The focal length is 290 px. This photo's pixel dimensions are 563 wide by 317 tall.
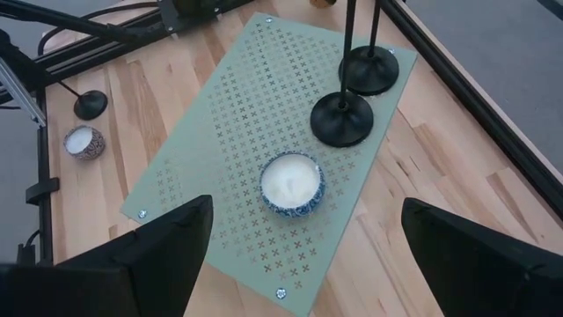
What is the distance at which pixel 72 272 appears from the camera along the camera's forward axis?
43mm

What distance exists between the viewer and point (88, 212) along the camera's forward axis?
0.488 metres

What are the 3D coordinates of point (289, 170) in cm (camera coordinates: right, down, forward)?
(0.7, 1.0, 27.0)

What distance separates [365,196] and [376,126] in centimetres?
15.8

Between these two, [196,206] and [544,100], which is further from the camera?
[544,100]

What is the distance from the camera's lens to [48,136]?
22.50 inches

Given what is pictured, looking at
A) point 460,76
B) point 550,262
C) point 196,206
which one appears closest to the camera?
point 550,262

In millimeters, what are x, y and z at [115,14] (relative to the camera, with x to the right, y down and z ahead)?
(-410, -356, 694)

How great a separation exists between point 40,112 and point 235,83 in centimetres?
50.0

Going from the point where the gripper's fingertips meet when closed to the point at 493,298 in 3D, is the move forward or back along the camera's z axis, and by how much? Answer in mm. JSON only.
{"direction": "back", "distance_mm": 42}

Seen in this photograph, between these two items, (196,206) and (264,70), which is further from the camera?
(264,70)

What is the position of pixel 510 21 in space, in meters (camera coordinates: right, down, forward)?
(1.274, -0.768, 1.572)

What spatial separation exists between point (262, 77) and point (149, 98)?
1.069 ft

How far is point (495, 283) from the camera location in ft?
0.217

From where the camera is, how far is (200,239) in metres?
0.092

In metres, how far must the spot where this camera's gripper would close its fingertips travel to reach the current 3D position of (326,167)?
0.194

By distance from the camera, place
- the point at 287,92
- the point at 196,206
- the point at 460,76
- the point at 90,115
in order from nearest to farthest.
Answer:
the point at 196,206
the point at 287,92
the point at 460,76
the point at 90,115

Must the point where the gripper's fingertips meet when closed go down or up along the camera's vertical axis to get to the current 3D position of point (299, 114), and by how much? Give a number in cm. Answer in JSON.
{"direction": "up", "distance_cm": 7.0}

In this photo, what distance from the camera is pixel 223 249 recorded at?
28.1 centimetres

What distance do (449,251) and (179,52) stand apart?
650mm

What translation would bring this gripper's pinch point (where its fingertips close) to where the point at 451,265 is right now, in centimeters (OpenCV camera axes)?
(3.8, 1.2, -2.9)

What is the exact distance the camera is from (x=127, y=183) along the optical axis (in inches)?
19.70

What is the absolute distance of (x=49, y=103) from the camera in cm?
60.9

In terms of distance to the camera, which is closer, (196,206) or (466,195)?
(196,206)

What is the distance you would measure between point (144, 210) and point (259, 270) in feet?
0.471

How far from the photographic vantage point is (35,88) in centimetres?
62.0

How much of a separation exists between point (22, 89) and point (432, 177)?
2.565ft
